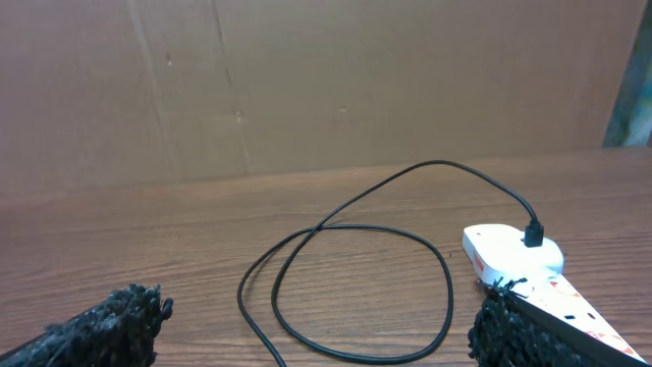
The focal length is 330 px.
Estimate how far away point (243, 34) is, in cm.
54.9
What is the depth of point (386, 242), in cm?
41.8
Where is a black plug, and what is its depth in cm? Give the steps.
Location: (533, 241)
Opposite edges: (533, 220), (533, 246)
Apparent size = 246 - 220 = 26 px
True size ≈ 2.3 cm
Depth = focal length · true size / apparent size = 330 · 2.3 / 26 = 29.2 cm
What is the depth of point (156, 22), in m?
0.543
